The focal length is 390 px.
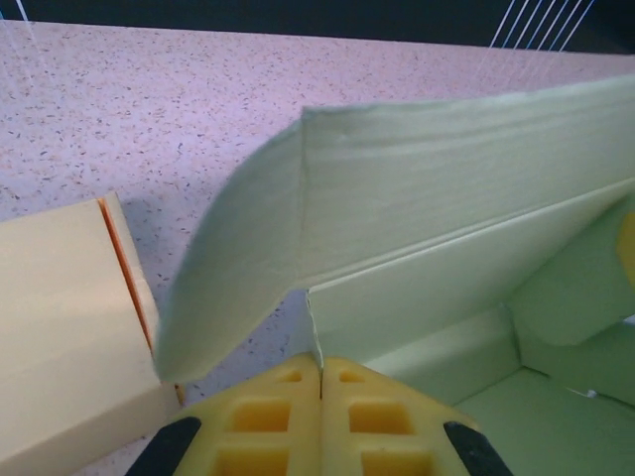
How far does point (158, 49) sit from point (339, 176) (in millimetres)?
354

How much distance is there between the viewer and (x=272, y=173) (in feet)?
0.23

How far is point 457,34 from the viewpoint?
456 millimetres

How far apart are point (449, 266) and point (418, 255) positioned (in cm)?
2.4

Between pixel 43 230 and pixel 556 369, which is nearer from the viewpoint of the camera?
pixel 43 230

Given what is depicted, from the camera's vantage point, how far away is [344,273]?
0.350 feet

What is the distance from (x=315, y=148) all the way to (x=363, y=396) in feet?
0.15

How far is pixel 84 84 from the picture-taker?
0.30m

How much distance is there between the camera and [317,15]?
40.3 centimetres

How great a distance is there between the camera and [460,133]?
0.09m

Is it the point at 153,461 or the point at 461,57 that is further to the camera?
the point at 461,57

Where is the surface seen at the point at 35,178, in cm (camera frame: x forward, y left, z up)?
(24.0, 17.7, 3.7)

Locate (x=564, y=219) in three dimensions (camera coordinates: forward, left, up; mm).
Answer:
(150, -97, 7)

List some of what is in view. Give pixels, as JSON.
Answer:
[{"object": "green wall", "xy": [427, 297]}]

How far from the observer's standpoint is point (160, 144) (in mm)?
276

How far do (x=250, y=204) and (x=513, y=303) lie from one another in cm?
18.2

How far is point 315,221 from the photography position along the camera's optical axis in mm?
86
